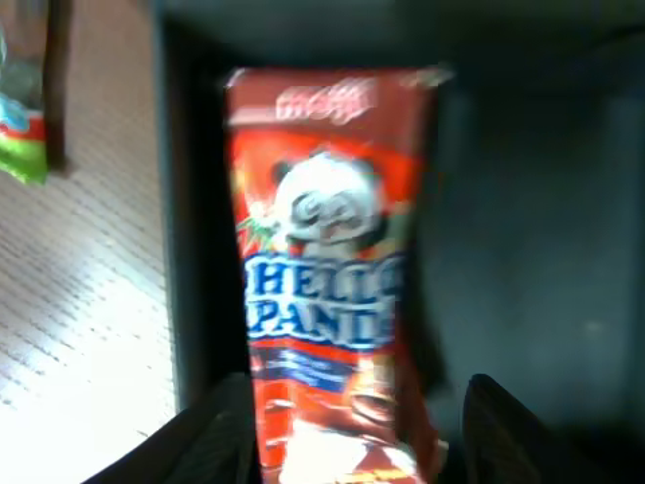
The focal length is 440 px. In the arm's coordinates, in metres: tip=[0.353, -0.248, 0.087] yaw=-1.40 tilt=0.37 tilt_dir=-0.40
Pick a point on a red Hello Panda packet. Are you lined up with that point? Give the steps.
Red Hello Panda packet: at (332, 256)
Going straight down, the gripper lands at: (326, 335)
Offset right in the picture ≈ 0.001 m
Offset up in the picture ≈ 0.024 m
Picture right, in the arm's axes = (cos(yaw), sin(yaw)) = (cos(-1.40), sin(-1.40)) = (0.170, -0.985)
Picture up, in the arm's axes = (-sin(yaw), cos(yaw)) = (0.985, 0.170)
Move = offset right * picture right + offset up * picture up = 0.001 * (0.170, -0.985) + 0.024 * (0.985, 0.170) = (0.024, 0.003) m
Target = tip + move = (0.353, -0.248) + (0.024, 0.003) = (0.377, -0.245) m
Length of the move = sqrt(0.024^2 + 0.003^2) = 0.024 m
Lined up (within 0.02 m)? 0.024 >= 0.02, so no
